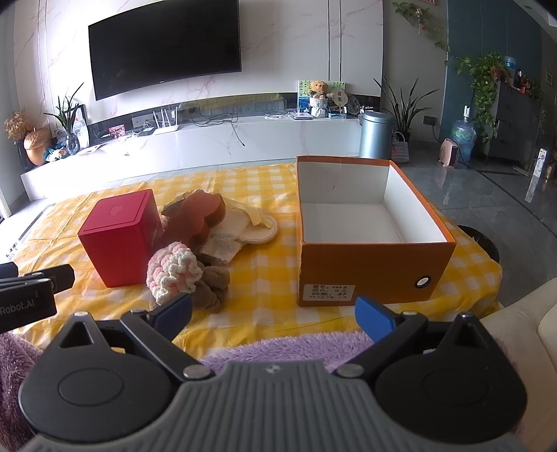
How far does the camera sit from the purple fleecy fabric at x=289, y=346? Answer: 16.8 cm.
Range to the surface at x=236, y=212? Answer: 35.6 cm.
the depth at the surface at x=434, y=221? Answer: 23.4 cm.
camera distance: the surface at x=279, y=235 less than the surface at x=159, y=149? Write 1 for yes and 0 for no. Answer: 1
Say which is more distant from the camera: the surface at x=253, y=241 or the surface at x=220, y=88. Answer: The surface at x=220, y=88.
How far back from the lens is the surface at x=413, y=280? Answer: 22.8 cm.
